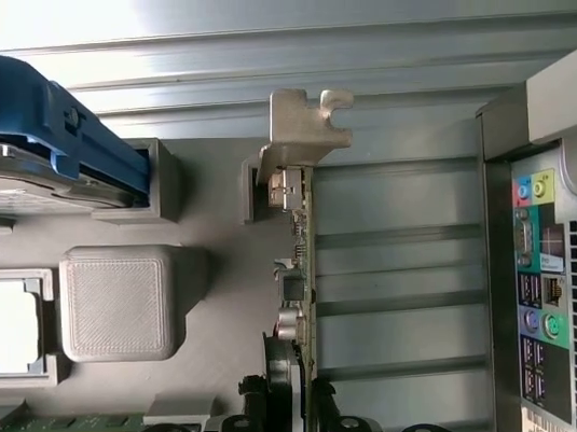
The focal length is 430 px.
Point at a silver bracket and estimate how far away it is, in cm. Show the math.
Position in the image: (303, 135)
Edge pixels: (270, 136), (351, 136)
Size in the image = 351 - 270 = 81 px
True size: about 2.3 cm
Depth = focal length * true size / size in the image = 430 * 2.3 / 81 = 12.2 cm
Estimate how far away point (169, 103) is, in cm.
24.4
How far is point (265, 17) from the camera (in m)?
0.242
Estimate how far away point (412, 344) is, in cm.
25.1
